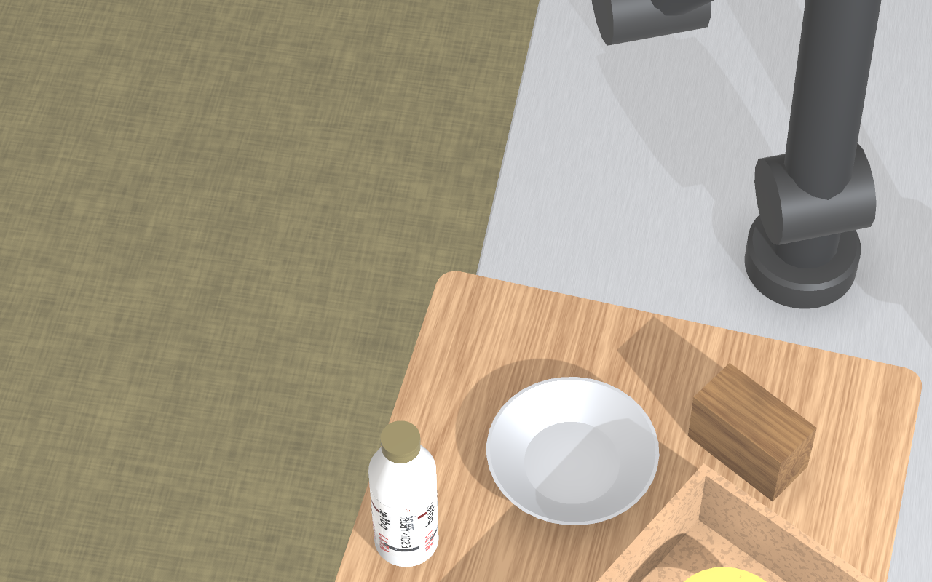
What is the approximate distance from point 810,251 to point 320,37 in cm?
144.8

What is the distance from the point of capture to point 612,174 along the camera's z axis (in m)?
2.006

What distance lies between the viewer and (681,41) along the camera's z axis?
6.882ft

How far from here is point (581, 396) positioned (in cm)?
185.0

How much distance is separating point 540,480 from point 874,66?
1.816 feet

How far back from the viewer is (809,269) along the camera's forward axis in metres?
1.901

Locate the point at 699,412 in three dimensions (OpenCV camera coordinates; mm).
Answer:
(191, 99, 1805)

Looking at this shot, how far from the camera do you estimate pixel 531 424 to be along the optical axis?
1844 mm

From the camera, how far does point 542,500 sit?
180.3cm

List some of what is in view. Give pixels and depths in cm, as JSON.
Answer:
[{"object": "plate", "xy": [572, 451], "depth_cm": 183.4}, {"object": "block", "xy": [751, 431], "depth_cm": 177.7}]

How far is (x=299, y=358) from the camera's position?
2.878 meters

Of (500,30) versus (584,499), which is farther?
(500,30)

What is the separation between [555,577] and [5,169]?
5.005 ft

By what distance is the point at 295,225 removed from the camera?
9.851 ft

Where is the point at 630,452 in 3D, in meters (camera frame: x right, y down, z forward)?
(0.136, 0.133, 1.827)

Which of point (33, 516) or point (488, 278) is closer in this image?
point (488, 278)

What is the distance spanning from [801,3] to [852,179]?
0.350 meters

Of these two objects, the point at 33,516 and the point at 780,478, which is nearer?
the point at 780,478
